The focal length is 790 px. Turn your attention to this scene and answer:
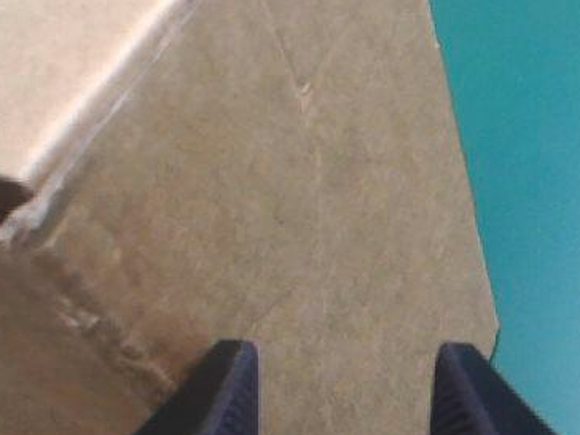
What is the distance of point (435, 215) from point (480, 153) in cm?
12.1

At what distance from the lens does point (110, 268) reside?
9.8 centimetres

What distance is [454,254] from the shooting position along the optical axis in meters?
0.211

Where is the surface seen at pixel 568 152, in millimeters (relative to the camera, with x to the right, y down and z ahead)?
(105, -25, 291)

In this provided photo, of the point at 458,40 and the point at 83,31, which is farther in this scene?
the point at 458,40

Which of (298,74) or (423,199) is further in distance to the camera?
(423,199)

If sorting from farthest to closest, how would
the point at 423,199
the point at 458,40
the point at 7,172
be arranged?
the point at 458,40
the point at 423,199
the point at 7,172

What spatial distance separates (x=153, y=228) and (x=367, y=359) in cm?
8.4

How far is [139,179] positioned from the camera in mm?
99

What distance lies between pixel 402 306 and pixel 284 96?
79 millimetres

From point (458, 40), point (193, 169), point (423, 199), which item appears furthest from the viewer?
point (458, 40)

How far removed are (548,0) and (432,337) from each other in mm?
192

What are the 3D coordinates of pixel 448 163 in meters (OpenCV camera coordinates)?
(0.039, -0.013, 0.193)

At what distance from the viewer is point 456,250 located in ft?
0.694

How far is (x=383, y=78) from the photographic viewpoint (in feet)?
0.494

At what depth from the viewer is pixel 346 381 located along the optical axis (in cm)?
16.6

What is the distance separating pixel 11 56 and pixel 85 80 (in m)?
0.013

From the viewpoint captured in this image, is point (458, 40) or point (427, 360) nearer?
point (427, 360)

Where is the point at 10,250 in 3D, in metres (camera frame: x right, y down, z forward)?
(-0.030, 0.004, 0.088)

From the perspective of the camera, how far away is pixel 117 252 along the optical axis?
0.322ft

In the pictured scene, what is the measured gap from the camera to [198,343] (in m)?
0.117

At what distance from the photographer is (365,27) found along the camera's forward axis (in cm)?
14.0
